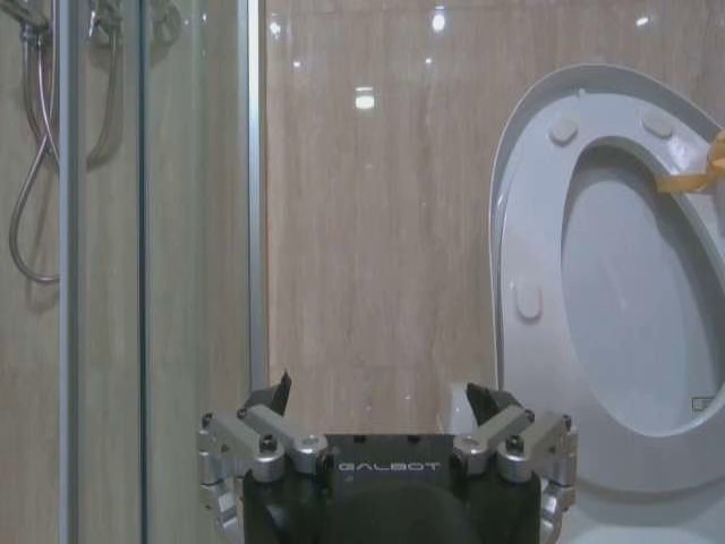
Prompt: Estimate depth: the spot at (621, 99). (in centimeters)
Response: The depth is 53.7 cm.

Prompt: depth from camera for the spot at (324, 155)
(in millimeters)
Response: 826 mm.

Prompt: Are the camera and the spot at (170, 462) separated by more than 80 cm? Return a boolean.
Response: false

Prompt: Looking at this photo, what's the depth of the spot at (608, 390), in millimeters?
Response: Around 486 mm.

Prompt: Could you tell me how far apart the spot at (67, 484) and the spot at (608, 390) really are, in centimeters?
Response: Somewhere around 63.3 cm.

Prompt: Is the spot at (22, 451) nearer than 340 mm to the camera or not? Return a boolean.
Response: false

